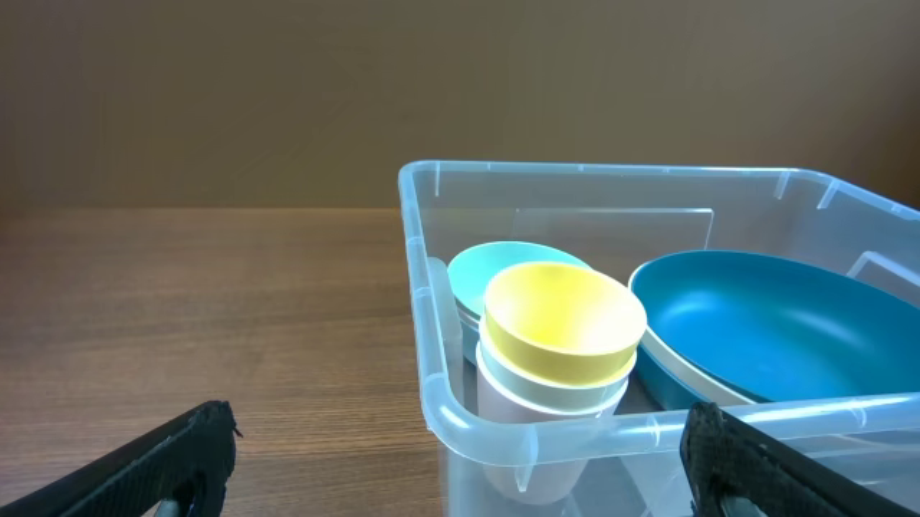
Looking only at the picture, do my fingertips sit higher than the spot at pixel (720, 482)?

Yes.

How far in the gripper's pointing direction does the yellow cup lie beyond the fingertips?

5.0 inches.

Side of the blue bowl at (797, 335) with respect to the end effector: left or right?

Right.

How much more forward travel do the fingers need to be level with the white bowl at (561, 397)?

3.3 inches.

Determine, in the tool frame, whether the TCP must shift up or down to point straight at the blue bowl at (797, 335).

Down.

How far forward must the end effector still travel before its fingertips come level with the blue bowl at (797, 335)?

9.0 inches.

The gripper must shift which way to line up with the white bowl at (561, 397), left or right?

Right.

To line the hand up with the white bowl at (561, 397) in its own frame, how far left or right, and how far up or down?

1.7 inches to the right and 2.7 inches down.

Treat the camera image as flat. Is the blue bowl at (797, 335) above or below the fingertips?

Above.

